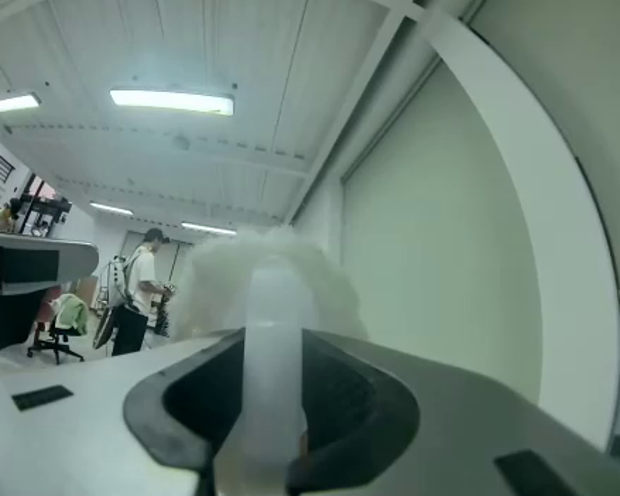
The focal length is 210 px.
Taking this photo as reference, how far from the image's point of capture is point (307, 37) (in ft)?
3.911

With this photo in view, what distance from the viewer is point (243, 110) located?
1.878 m

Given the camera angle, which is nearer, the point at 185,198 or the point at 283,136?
the point at 283,136

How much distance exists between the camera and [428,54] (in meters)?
1.036

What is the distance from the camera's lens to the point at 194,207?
156.22 inches

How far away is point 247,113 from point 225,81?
0.428 meters

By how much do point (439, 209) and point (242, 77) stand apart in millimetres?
1896

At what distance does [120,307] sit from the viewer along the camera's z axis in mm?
1541

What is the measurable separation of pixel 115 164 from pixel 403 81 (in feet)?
14.192

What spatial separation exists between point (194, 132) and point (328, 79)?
1687 mm

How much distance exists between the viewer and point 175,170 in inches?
113.42

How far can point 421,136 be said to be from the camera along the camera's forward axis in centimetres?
125.2

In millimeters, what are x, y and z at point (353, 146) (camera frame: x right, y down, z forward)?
(448, -980, 1952)

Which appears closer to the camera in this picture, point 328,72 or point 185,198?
point 328,72

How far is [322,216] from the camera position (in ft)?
8.006

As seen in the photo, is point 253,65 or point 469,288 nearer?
point 469,288

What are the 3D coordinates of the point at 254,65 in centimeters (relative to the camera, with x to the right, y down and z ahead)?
(-42.8, -155.2, 140.8)
